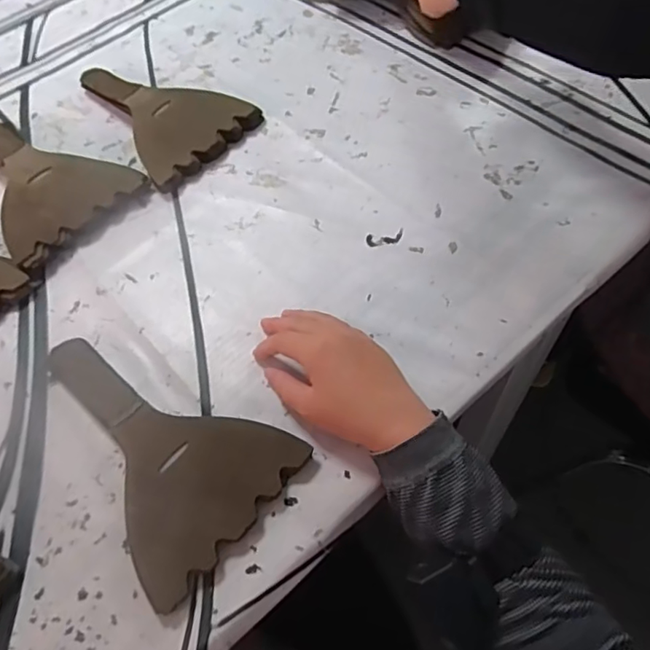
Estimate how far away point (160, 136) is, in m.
0.643
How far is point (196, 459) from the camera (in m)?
0.433
